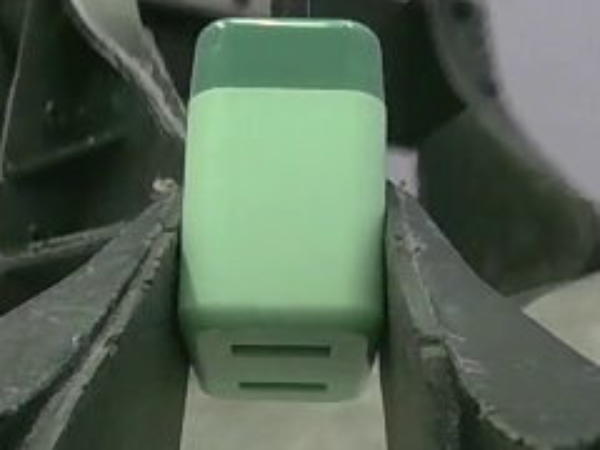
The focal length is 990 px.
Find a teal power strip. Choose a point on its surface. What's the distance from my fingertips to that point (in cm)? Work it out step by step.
Where the fingertips would meet: at (283, 214), depth ≈ 14.9 cm
Teal power strip: at (286, 158), depth ≈ 12.6 cm
Ahead = object depth - fingertip depth = 12.6 - 14.9 = -2.3 cm
Right of the fingertips ≈ 0.1 cm
Down from the fingertips ≈ -1.0 cm
Total distance = √(ahead² + right² + down²) = √((-2.3)² + 0.1² + (-1.0)²) = 2.5 cm
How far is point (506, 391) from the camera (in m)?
0.077
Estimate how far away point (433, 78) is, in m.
0.277
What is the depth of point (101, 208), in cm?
21.7
